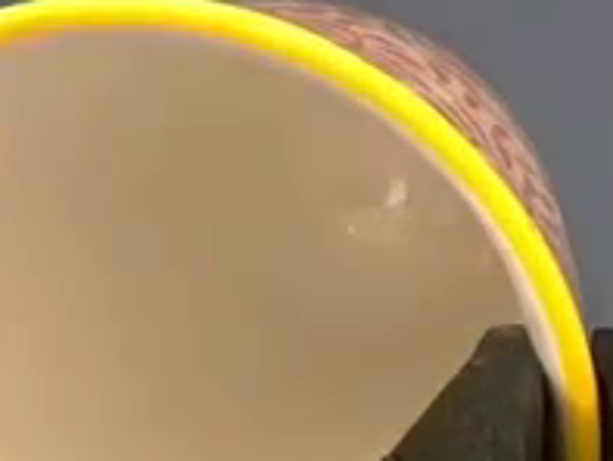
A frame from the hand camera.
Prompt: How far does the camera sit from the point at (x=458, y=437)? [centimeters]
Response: 7.8

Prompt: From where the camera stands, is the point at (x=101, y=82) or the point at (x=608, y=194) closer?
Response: point at (x=101, y=82)

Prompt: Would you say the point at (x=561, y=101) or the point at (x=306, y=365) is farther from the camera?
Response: point at (x=561, y=101)

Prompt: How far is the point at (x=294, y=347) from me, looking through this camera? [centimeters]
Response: 13.9

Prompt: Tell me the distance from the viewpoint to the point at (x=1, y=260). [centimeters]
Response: 12.7

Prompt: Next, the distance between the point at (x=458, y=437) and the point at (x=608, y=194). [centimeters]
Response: 18.4

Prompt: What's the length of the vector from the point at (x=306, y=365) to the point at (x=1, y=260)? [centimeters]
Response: 4.1

